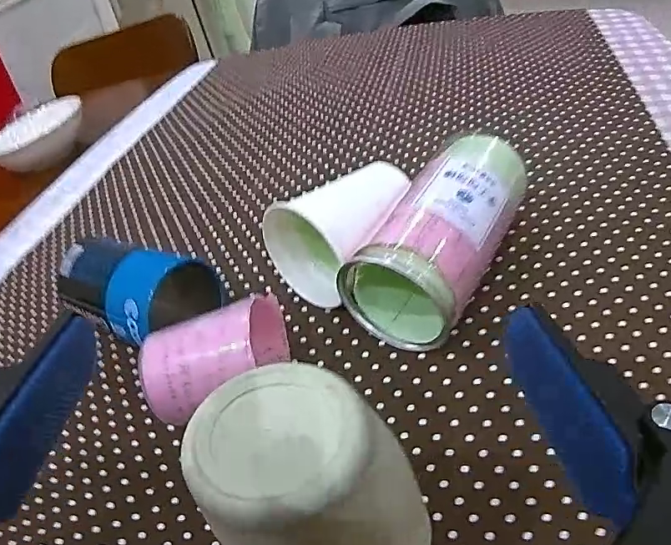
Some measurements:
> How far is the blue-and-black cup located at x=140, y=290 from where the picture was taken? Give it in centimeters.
About 28.1 centimeters.
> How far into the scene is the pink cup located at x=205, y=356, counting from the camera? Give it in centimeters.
About 24.6 centimeters.
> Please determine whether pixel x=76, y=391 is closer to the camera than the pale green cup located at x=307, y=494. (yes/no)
Yes.
